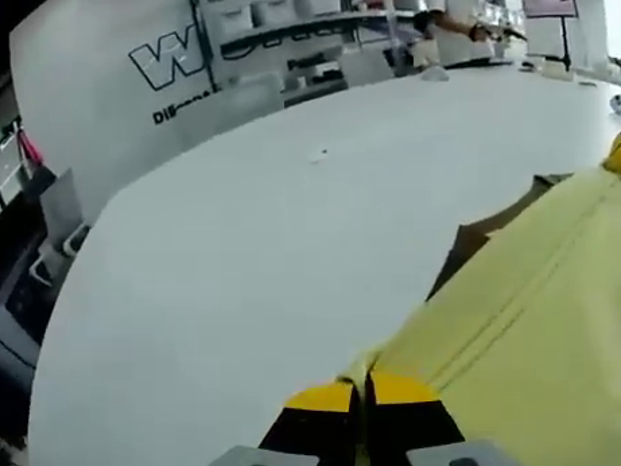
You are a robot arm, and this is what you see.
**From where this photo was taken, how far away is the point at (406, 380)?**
approximately 92 millimetres

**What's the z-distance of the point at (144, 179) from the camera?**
approximately 734 millimetres

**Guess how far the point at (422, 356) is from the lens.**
approximately 111 millimetres

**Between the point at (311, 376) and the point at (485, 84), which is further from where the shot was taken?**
the point at (485, 84)

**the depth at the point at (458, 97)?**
approximately 534 millimetres

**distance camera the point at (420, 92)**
approximately 661 millimetres

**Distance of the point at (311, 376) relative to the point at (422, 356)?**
approximately 55 millimetres

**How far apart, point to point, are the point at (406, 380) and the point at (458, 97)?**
approximately 645 millimetres

